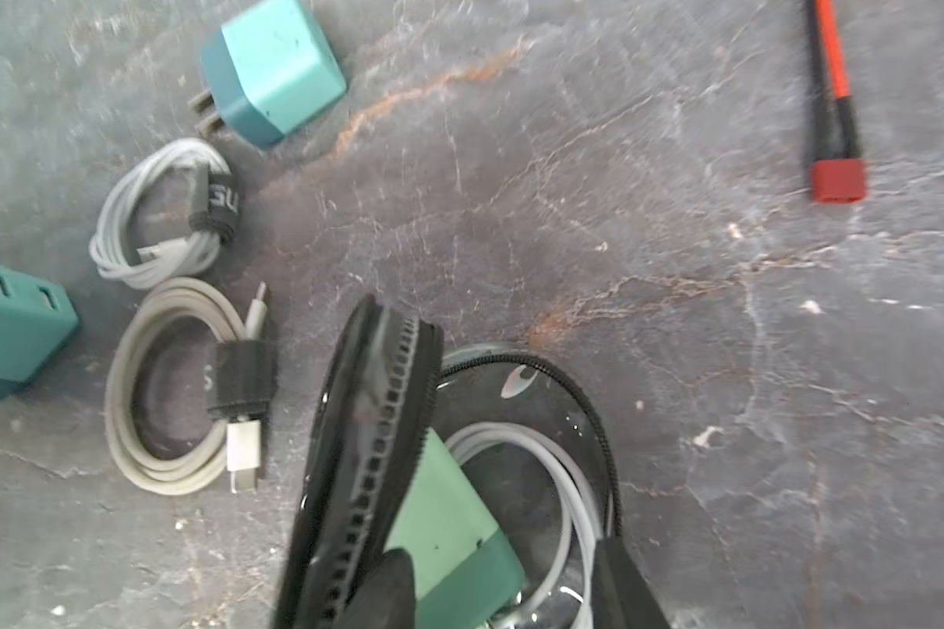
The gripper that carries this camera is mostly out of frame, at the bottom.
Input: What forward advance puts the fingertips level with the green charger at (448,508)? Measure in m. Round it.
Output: 0.03 m
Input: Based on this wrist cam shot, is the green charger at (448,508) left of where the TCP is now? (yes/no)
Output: Yes
